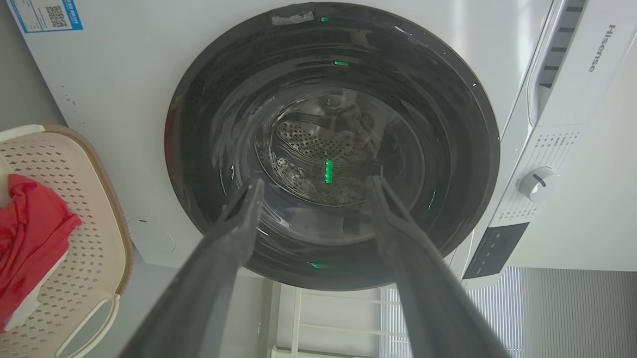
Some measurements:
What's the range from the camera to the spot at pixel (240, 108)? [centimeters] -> The depth is 38.2 centimeters.
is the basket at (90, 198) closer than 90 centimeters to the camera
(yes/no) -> Yes.
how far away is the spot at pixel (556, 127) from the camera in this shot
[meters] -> 0.376 meters from the camera.
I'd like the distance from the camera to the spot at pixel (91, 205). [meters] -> I'd estimate 0.430 meters.
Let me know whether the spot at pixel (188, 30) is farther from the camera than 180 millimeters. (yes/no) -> Yes.
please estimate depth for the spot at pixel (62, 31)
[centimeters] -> Close to 36.2 centimeters.
